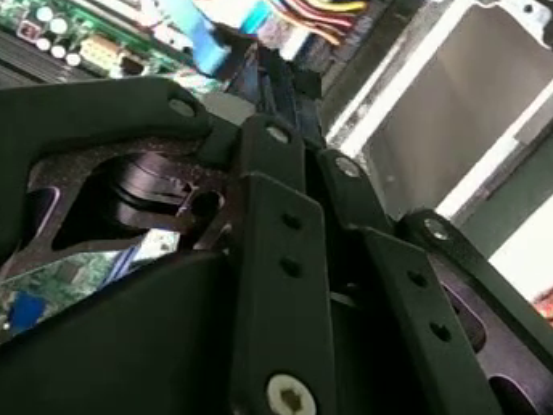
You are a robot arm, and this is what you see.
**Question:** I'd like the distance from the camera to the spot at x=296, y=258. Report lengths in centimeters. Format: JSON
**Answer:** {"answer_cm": 8.6}

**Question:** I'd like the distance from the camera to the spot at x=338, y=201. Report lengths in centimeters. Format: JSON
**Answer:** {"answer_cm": 11.9}

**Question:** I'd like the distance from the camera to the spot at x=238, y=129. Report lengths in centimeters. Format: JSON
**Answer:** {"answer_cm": 12.3}

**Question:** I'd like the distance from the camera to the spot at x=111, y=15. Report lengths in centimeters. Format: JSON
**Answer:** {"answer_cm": 35.6}

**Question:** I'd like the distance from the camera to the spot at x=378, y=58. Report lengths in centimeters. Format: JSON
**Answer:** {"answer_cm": 22.3}

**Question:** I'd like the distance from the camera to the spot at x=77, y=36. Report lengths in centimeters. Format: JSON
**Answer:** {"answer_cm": 35.5}

